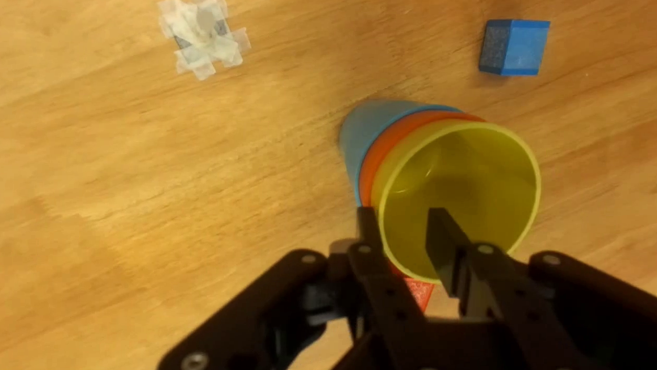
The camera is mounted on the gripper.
Measured in 3D, the distance from point (203,78) to point (364,209) is 148 mm.
Taking depth into account, point (181,193) and point (216,61) are 95 mm apart.
Depth comparison of point (162,15) and point (217,206): the farther is point (217,206).
By my estimate, point (216,61) is 242 mm from the camera.
